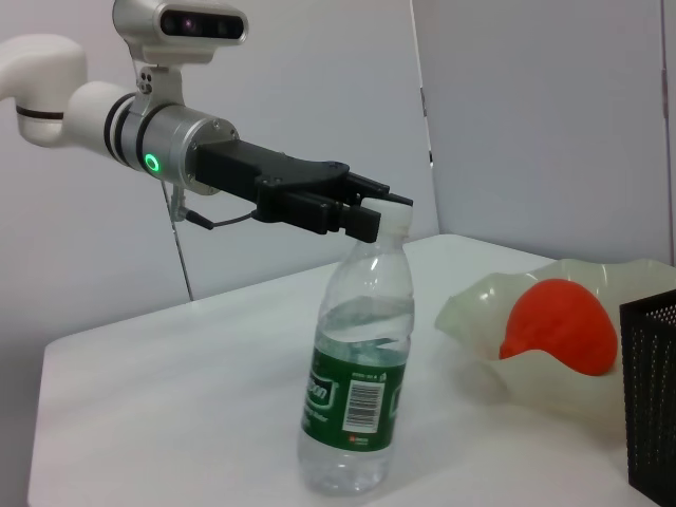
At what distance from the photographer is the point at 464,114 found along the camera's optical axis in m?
0.92

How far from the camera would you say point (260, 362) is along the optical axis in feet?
2.11

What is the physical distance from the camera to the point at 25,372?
2.686 feet

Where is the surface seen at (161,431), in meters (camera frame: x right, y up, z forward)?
(-0.153, -0.147, 0.536)

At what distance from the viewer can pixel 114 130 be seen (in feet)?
1.46

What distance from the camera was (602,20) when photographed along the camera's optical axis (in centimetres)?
67.4

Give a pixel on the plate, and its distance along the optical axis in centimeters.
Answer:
(475,318), 56.1 centimeters

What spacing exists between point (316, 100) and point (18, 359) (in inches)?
20.48

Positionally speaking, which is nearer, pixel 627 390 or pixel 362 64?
pixel 627 390

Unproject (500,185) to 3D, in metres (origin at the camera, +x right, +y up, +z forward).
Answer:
(0.216, 0.097, 0.893)

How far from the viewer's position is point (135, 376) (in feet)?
2.16

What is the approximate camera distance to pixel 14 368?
0.81 metres

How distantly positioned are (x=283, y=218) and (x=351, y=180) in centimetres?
5.5

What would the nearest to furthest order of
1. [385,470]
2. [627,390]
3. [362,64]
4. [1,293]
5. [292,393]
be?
[627,390], [385,470], [292,393], [1,293], [362,64]

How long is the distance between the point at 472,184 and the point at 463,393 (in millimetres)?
493

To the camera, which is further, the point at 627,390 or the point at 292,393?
the point at 292,393

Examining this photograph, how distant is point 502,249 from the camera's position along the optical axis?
897 millimetres

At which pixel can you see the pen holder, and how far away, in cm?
[655,392], 33.4 cm

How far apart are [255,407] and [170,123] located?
255 mm
